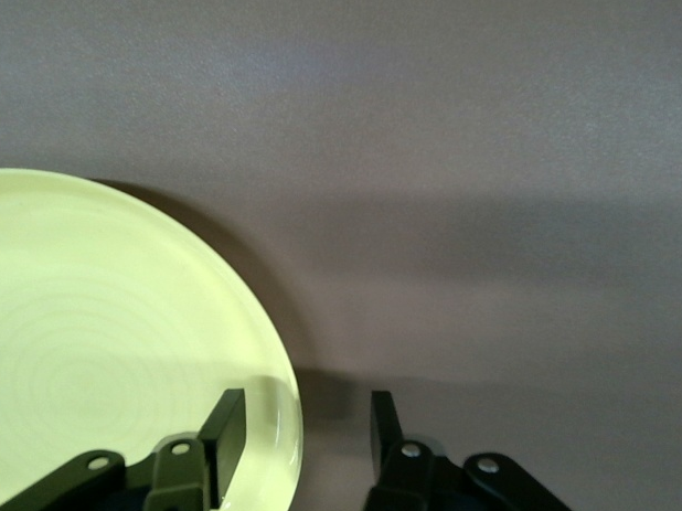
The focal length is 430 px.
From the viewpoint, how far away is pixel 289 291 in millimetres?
160

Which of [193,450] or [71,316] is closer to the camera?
[193,450]

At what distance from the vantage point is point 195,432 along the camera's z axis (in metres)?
0.166

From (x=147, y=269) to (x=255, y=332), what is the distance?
0.148 feet

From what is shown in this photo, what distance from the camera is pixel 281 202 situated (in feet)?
0.502

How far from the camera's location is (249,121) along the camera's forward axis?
0.484 feet

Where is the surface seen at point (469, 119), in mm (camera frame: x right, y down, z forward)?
(44, -46, 146)

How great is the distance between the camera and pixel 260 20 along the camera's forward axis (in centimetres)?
14.1

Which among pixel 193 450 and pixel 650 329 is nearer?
pixel 193 450

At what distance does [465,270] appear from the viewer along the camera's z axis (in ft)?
0.514

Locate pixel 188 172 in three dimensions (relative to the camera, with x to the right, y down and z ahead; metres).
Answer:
(-0.054, -0.029, 0.152)

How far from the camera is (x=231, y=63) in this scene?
0.144 m

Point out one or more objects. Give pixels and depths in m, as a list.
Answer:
- plate (94,368): 0.163 m

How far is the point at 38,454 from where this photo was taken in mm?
170

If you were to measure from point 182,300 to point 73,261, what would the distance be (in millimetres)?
42

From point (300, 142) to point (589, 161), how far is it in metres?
0.101

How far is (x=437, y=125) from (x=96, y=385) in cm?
16.1
